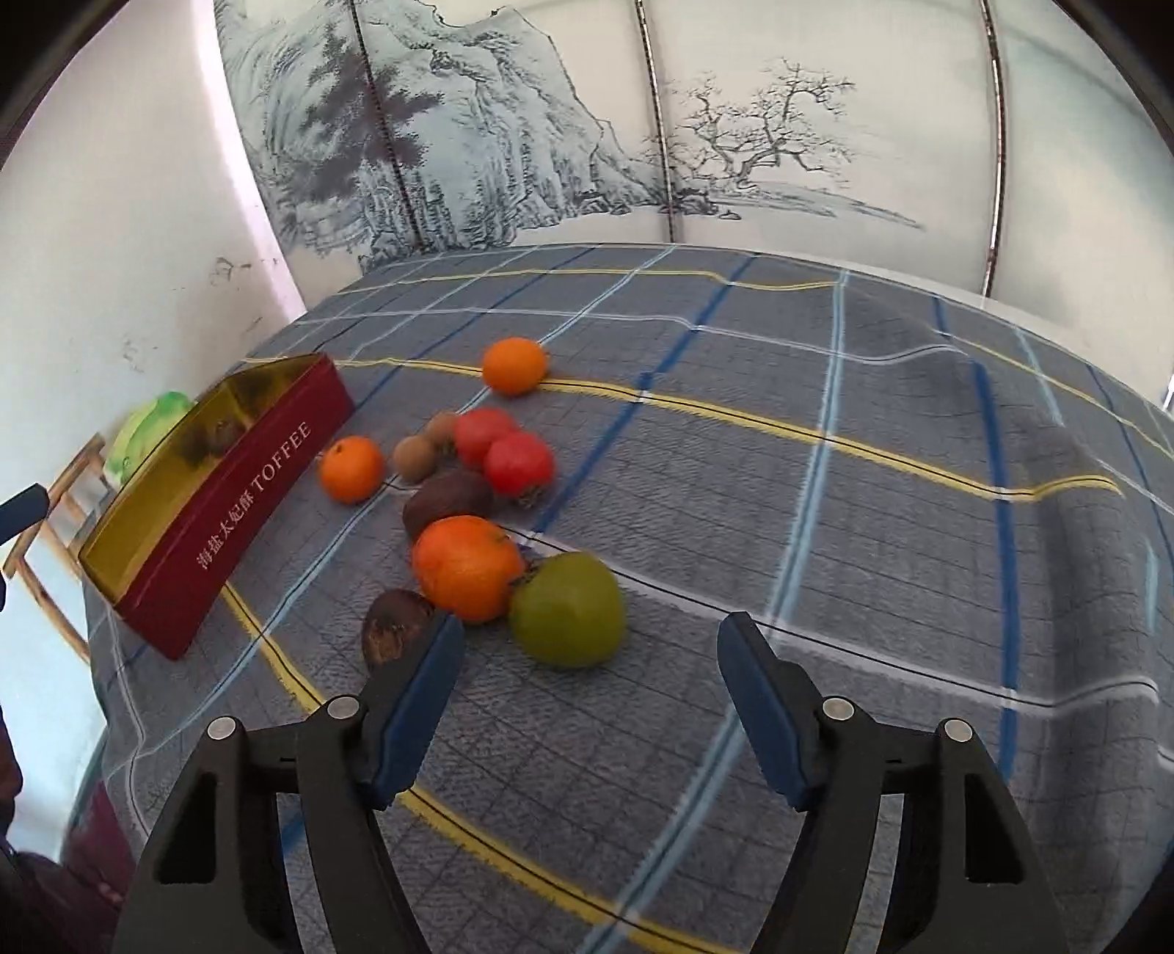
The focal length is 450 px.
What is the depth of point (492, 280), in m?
0.481
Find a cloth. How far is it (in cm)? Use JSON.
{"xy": [927, 498], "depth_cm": 16.8}
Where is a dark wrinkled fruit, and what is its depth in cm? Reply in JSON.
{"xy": [397, 617], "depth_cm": 14.2}
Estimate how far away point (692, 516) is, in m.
0.185
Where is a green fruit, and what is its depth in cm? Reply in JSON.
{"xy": [569, 610], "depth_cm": 13.0}
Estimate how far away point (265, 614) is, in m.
0.180
